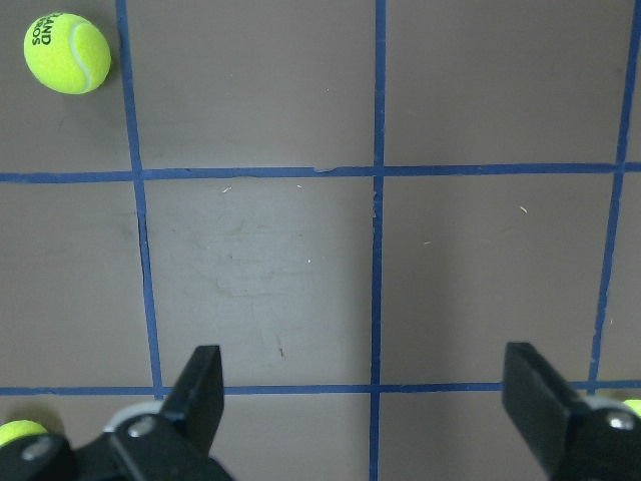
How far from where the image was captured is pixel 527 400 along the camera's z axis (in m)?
0.126

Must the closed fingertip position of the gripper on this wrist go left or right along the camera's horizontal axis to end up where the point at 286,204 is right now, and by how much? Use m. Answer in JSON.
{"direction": "left", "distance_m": 0.054}

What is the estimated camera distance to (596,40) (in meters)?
0.440

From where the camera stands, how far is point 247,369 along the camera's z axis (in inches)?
20.13

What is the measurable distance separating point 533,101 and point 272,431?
44.3cm

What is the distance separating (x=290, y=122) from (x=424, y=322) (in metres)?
0.249

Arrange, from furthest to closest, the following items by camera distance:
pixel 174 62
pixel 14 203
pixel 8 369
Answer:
pixel 8 369 > pixel 14 203 > pixel 174 62

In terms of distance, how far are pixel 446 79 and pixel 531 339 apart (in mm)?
287

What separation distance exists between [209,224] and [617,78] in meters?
0.423

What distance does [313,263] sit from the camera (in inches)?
19.12

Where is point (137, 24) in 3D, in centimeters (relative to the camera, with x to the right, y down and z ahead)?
(-17.8, -20.0, 43.5)

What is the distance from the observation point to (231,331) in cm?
50.2

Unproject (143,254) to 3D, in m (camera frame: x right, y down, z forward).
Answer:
(-0.191, 0.015, 0.483)

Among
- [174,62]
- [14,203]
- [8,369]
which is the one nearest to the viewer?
[174,62]

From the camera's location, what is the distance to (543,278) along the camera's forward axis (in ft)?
1.608

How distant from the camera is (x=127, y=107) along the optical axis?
45.1 cm

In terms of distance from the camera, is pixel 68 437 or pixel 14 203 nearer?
pixel 14 203

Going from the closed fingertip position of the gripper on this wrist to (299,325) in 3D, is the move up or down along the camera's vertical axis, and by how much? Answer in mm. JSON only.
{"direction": "down", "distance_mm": 53}

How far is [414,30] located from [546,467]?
41.0 centimetres

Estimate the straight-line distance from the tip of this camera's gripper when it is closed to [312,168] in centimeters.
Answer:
32.5

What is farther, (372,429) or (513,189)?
(372,429)

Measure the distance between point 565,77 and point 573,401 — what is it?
42.5 centimetres

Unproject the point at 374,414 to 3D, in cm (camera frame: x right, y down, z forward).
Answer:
(5.1, 19.6, 52.3)

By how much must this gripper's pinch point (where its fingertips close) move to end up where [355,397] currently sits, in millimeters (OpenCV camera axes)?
(18, 137, 360)

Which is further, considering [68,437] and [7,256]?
[68,437]

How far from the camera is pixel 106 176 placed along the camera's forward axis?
18.31 inches

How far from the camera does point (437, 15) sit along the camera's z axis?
0.434 meters
